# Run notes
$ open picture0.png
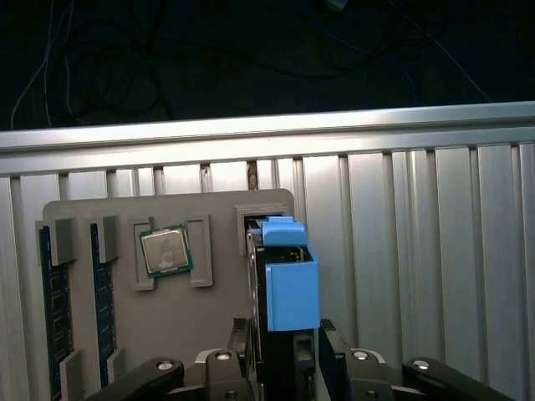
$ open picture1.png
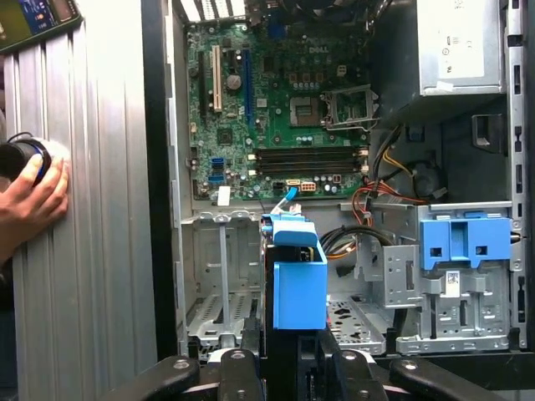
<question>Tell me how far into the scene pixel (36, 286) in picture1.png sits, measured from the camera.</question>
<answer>Roughly 477 mm.</answer>
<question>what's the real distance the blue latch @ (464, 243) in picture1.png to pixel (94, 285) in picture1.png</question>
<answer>Roughly 476 mm.</answer>
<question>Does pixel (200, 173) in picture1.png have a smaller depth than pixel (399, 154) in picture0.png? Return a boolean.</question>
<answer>False</answer>
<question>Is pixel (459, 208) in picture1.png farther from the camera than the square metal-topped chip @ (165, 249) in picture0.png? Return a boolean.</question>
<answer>True</answer>
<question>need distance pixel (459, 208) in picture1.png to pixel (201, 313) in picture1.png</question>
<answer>Roughly 293 mm.</answer>
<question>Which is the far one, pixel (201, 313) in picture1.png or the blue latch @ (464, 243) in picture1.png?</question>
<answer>Pixel (201, 313) in picture1.png.</answer>
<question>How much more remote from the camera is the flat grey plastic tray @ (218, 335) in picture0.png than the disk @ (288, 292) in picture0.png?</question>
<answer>Roughly 152 mm.</answer>
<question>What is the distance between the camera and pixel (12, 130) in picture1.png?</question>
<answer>Roughly 472 mm.</answer>
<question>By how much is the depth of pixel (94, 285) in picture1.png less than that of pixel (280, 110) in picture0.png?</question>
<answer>612 mm.</answer>
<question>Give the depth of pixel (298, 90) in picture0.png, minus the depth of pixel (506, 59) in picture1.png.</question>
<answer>780 mm.</answer>
